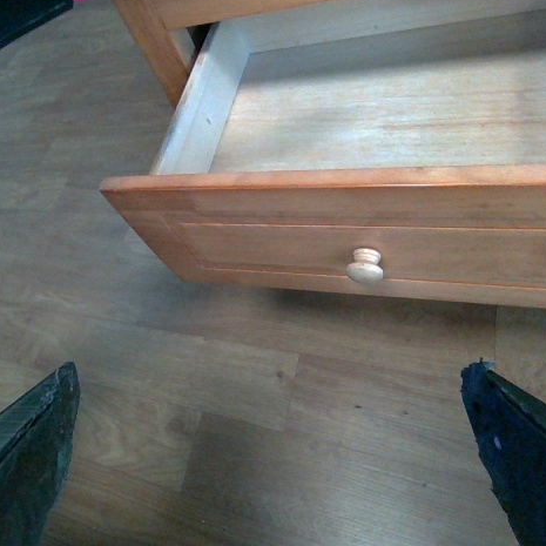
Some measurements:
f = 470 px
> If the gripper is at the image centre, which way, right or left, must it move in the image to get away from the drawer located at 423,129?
Left
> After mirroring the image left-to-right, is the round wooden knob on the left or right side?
Left
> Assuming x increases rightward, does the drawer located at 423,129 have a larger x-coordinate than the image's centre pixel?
Yes
